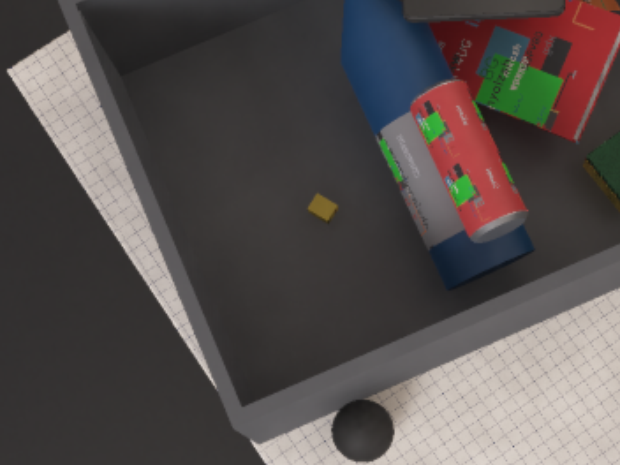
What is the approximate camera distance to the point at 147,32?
45.78 inches

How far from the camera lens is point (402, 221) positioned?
45.96 inches

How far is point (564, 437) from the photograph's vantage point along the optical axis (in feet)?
3.636

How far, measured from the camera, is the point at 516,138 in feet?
3.867

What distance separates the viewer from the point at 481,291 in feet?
3.756

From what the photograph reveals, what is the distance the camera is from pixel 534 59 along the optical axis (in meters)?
1.127

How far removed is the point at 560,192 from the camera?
3.812ft

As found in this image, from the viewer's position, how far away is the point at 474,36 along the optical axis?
1151 mm
